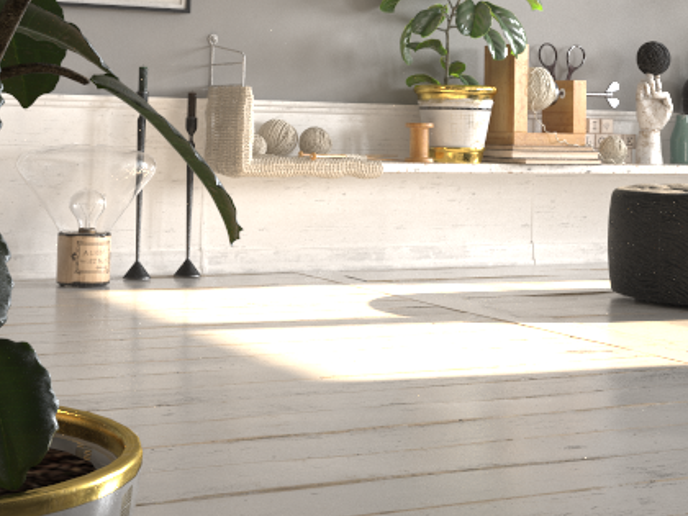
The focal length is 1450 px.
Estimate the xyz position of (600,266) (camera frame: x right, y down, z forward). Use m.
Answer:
(0.98, 0.03, 5.61)

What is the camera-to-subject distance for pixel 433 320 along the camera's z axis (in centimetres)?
395

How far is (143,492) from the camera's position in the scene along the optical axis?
2.08 meters

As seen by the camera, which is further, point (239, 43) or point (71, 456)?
point (239, 43)

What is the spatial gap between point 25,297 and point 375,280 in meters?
1.22

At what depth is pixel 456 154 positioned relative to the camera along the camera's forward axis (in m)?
5.12

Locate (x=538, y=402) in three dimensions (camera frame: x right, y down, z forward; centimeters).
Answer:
(37, 27, 282)

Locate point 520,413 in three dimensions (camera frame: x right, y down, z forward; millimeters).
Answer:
(318, 276, 2699)

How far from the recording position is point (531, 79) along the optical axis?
5283 mm

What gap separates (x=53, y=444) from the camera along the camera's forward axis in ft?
3.78

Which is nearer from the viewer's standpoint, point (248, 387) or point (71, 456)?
point (71, 456)

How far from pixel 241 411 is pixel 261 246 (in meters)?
2.47

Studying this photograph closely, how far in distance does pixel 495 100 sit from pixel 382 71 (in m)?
0.44

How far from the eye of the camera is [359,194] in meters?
5.28

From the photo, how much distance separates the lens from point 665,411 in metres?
2.76

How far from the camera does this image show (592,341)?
3.63m

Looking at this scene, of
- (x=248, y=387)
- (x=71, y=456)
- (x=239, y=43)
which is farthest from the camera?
(x=239, y=43)

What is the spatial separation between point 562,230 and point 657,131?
0.53 meters

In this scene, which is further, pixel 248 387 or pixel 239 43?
pixel 239 43

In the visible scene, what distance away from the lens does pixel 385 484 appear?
216cm

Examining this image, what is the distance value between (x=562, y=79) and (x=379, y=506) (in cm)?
384

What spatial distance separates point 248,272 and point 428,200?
785 mm

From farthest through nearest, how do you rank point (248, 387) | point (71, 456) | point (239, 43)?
point (239, 43) → point (248, 387) → point (71, 456)
